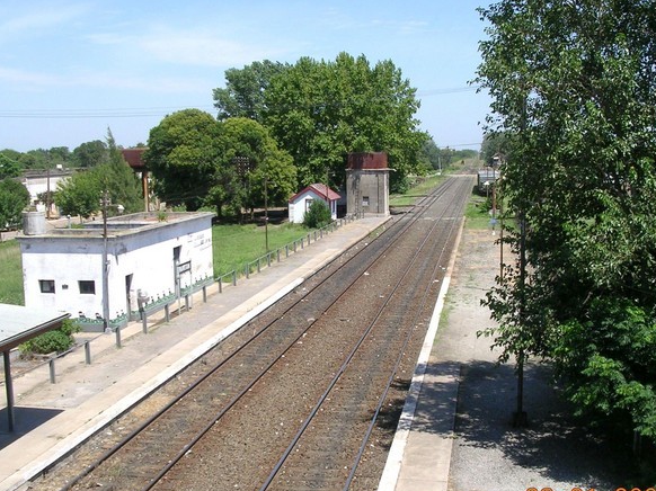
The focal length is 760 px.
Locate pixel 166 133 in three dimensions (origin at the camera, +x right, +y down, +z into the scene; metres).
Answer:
(-12.56, -8.70, 59.16)

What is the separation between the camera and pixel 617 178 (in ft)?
39.1

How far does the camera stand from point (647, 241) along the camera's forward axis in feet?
36.0

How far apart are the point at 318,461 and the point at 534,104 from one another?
7008 mm

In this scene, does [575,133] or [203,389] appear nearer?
[575,133]

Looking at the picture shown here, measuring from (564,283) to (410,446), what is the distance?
12.7 ft

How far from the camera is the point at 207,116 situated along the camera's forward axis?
200ft

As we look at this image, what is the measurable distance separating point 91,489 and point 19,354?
10.4 meters

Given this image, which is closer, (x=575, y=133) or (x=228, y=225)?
(x=575, y=133)

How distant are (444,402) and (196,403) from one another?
529 centimetres

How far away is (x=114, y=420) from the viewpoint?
49.4ft

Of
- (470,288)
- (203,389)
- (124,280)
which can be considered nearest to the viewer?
(203,389)

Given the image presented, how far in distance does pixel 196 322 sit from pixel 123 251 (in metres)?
3.56

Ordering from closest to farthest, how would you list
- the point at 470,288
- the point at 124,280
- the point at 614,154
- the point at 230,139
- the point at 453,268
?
the point at 614,154 < the point at 124,280 < the point at 470,288 < the point at 453,268 < the point at 230,139

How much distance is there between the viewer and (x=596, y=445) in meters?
12.8

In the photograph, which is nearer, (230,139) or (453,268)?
(453,268)

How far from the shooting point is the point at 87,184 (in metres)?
68.9

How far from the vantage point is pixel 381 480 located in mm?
11708

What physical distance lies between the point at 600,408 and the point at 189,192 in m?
52.0

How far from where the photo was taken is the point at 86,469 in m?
12.6

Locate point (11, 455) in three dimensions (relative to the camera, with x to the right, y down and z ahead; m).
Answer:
(-5.51, 3.67, 13.17)

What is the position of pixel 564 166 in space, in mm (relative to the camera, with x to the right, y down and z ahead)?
(3702, -1245, 11935)

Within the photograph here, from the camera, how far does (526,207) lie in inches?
511
